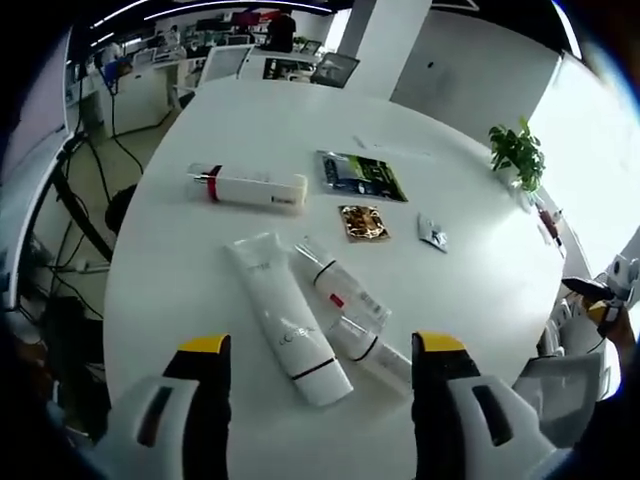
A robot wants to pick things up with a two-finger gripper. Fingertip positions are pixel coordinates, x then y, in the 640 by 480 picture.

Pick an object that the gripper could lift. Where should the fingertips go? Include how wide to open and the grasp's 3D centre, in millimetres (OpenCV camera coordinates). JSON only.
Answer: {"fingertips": [[254, 334], [319, 313]], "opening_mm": 67, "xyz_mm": [-34, 78, 183]}

